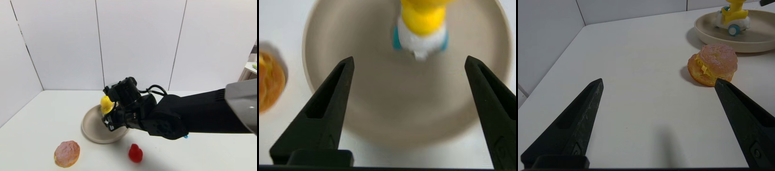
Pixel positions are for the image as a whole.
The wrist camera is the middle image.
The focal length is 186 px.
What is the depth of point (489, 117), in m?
0.093
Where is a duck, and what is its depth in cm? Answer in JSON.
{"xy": [425, 15], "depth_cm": 14.8}
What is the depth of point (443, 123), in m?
0.197
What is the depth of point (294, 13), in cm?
24.3
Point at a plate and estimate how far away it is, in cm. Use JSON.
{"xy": [368, 103], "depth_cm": 20.9}
